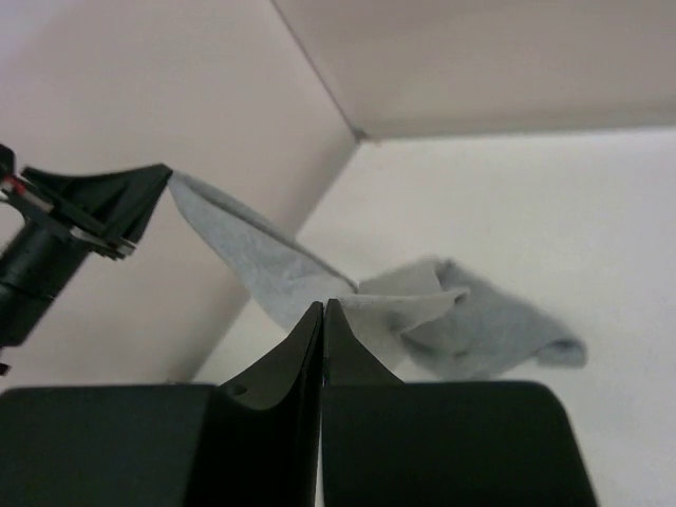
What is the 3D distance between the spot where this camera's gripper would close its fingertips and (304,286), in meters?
0.115

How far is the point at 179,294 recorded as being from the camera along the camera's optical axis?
2.750 ft

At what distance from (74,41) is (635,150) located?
0.855 m

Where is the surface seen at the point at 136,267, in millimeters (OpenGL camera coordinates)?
(-377, -20, -768)

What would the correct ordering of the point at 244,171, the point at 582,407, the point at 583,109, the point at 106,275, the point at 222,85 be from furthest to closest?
the point at 244,171
the point at 222,85
the point at 106,275
the point at 583,109
the point at 582,407

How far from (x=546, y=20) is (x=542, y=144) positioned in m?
0.183

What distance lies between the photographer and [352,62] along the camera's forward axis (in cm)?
87.1

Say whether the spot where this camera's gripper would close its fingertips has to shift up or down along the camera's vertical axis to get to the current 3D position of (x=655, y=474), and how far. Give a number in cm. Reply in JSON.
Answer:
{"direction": "down", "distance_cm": 17.9}

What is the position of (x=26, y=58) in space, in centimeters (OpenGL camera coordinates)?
(-45.9, 29.1, -60.2)

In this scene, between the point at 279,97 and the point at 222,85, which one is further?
the point at 279,97

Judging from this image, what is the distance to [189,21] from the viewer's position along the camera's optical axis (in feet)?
2.489

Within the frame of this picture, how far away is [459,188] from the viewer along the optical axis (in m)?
0.723

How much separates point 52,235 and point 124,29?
0.507 meters

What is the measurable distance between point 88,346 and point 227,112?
51.8 centimetres

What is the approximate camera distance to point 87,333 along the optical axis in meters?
0.725

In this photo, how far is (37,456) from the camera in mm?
31

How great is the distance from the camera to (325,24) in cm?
82.4

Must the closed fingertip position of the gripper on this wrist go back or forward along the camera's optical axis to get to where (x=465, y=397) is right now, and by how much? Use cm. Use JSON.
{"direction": "back", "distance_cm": 11.6}

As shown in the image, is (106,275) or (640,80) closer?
(640,80)

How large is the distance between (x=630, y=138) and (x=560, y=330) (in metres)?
0.324

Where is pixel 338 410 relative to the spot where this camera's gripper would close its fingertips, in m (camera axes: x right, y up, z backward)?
(0.005, 0.007, 0.117)

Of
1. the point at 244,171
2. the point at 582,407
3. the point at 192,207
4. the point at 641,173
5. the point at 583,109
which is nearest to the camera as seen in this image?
the point at 192,207

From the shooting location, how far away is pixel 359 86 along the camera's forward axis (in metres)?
0.922

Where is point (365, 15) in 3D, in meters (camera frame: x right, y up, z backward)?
(0.048, 0.441, -0.750)

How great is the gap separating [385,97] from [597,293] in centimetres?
60.7

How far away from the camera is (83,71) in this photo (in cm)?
65.5
